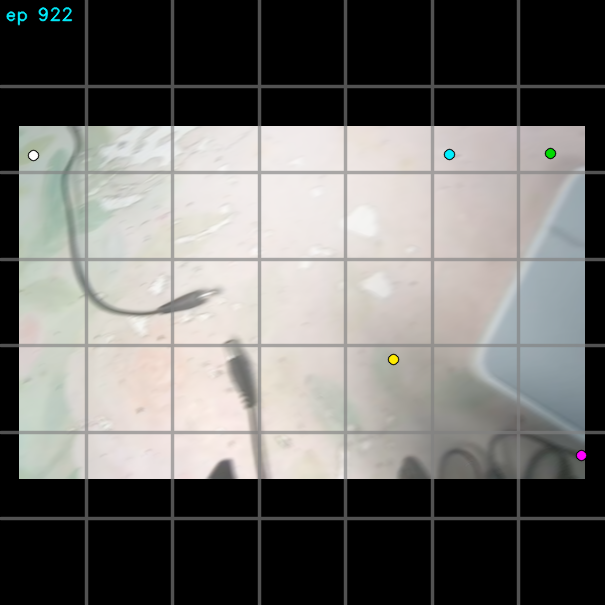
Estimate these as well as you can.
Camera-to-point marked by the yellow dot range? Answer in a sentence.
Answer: The estimated depth of the point marked by the yellow dot from the camera is 7.2 inches.
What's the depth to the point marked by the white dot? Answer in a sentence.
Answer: From the lens, the point marked by the white dot is about 10.5 inches away.
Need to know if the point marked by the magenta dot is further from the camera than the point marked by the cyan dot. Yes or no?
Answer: no
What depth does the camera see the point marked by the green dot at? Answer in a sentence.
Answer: The range from the camera to the point marked by the green dot is 7.1 inches.
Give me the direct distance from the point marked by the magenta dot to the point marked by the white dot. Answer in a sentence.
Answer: A string stretched from the point marked by the magenta dot to the point marked by the white dot would measure 14.9 inches.
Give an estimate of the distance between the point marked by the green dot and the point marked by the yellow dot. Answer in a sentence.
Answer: In the real scene, the point marked by the green dot and the point marked by the yellow dot are separated by 5.2 inches, point to point.
